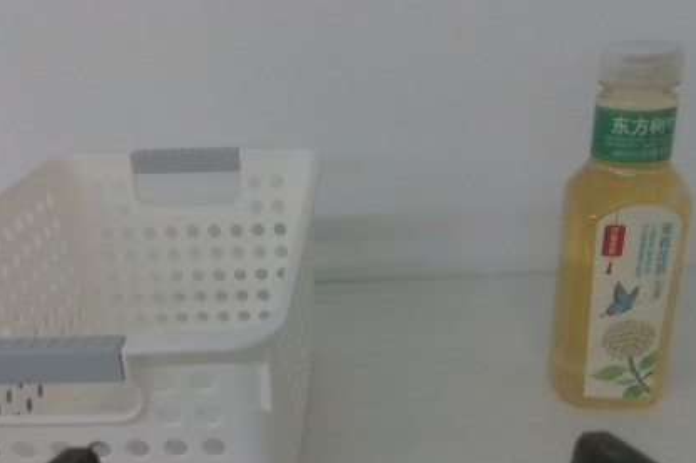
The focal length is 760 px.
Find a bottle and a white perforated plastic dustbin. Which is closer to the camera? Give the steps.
Bottle: at (624, 218), depth ~ 40.1 cm
White perforated plastic dustbin: at (89, 323), depth ~ 52.7 cm
Comparison: 40.1 < 52.7
Answer: bottle
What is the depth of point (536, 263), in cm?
63.6
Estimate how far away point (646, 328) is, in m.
0.43
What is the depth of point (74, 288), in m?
0.51
